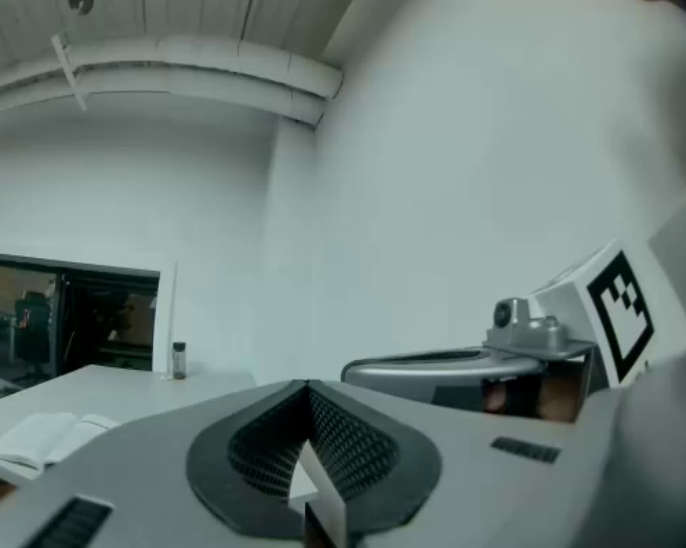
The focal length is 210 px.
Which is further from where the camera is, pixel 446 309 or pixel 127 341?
pixel 127 341

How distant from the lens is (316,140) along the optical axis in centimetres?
124.3

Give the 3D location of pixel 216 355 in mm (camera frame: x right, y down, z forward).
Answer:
(-752, 496, 1049)

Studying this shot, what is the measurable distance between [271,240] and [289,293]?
0.918ft

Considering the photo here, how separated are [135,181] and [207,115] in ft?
2.766

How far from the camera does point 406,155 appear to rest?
615 millimetres

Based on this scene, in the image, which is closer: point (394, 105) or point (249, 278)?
point (394, 105)

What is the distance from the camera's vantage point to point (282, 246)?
1.015 metres

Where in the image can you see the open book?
[43, 438]

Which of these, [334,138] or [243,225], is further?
[243,225]

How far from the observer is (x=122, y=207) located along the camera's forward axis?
857 millimetres

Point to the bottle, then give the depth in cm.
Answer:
[181,360], 83.5 cm

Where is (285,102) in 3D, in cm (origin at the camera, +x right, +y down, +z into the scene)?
(-31.4, -106.9, 105.3)

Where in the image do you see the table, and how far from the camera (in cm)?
[140, 391], 54.6 cm

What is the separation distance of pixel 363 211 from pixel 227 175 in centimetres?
115.2

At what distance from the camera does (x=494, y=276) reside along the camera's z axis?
39.0cm

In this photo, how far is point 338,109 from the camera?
1027 mm

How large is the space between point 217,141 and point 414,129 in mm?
1502

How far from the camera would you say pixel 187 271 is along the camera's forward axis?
1050mm

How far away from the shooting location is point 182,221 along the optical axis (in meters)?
1.080
